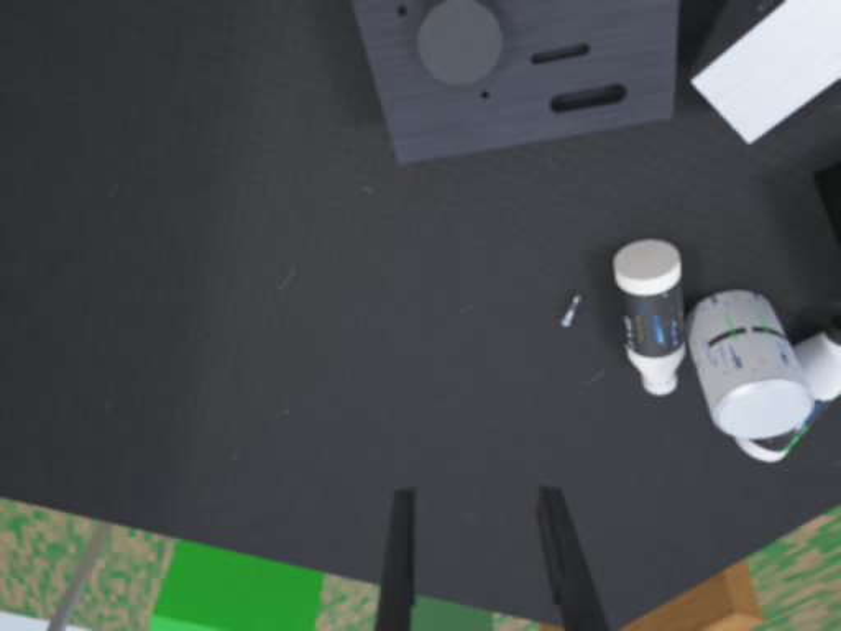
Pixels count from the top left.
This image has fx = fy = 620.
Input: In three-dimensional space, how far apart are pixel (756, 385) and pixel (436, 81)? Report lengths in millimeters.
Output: 328
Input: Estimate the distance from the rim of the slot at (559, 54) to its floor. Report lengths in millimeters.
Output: 7
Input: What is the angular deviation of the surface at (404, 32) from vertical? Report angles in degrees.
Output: 90
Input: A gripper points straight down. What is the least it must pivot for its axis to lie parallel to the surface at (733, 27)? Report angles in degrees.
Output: 0
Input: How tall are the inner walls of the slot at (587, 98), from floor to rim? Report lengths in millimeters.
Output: 13
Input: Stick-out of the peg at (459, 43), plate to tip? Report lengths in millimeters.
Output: 13
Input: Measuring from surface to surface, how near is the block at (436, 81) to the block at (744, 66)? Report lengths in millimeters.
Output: 11
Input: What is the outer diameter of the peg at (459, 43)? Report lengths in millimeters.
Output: 47
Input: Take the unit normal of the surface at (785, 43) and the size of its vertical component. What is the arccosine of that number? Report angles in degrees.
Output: 0
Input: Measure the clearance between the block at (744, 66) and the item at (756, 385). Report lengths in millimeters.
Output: 173
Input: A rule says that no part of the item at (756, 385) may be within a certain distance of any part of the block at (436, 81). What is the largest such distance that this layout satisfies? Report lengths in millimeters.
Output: 212
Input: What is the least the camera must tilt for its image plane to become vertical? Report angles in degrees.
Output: 46
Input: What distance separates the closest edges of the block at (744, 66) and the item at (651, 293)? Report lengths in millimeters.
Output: 110
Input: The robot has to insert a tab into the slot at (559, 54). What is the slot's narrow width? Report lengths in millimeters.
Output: 7
